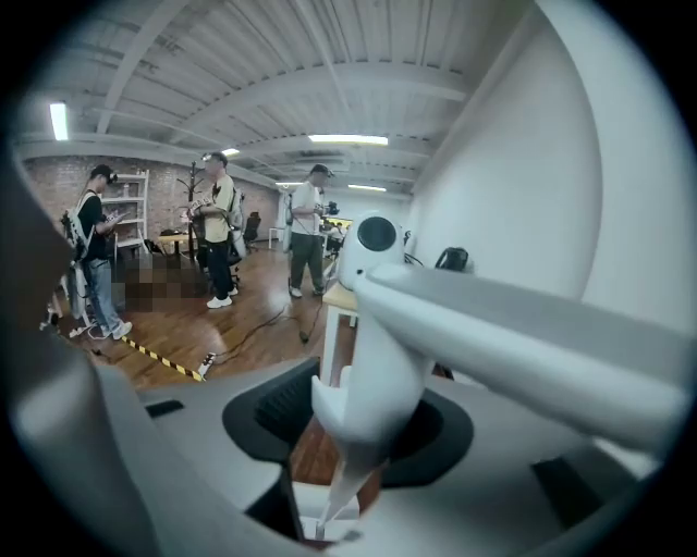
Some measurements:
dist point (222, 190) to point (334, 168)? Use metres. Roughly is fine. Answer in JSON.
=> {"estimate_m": 3.4}
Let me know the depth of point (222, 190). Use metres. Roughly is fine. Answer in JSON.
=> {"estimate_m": 1.3}
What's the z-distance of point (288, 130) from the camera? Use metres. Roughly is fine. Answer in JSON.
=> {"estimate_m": 2.7}
